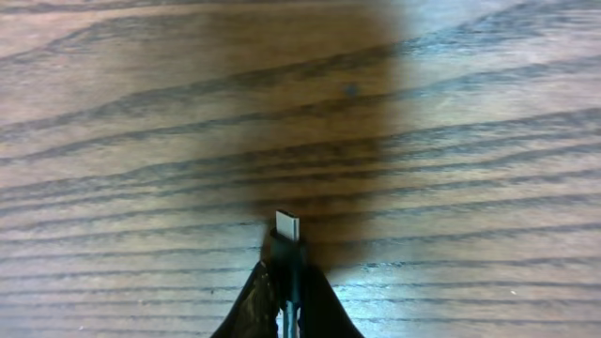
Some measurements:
What's the depth of the surface at [439, 92] in this frame?
A. 30.9 cm
B. 7.4 cm
C. 63.1 cm
D. 15.1 cm
=> B.
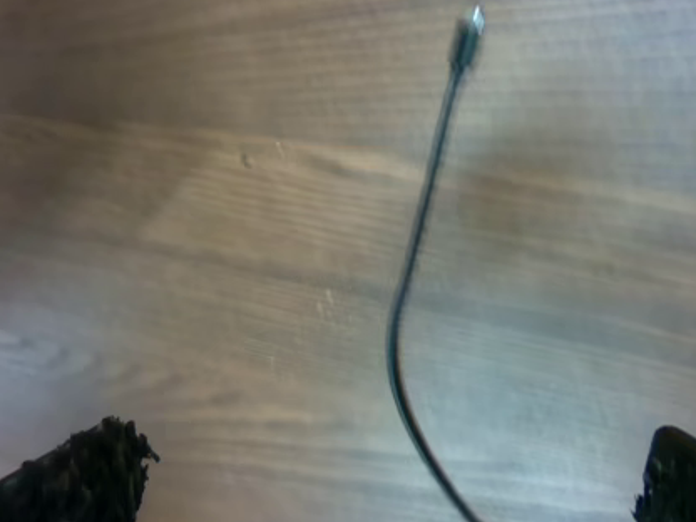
What's the depth of the surface at [178, 437] in this frame?
A. 38.8 cm
B. 61.3 cm
=> A.
